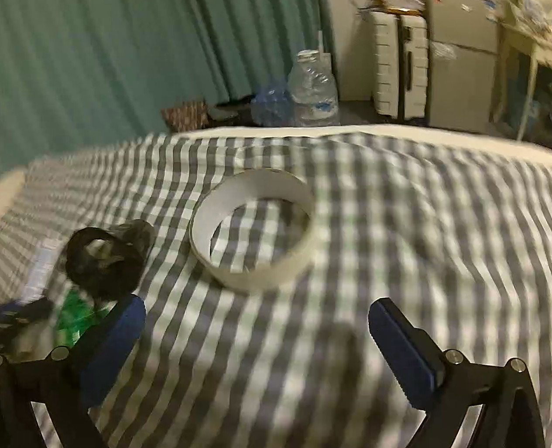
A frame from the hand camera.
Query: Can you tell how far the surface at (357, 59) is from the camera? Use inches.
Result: 54.2 in
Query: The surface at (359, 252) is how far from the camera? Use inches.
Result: 6.1 in
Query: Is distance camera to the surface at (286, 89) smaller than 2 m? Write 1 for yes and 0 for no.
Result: 1
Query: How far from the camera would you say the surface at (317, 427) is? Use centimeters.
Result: 10.0 cm
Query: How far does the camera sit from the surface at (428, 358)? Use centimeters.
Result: 6.6 cm
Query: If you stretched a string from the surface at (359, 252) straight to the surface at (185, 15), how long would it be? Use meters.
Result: 1.930 m
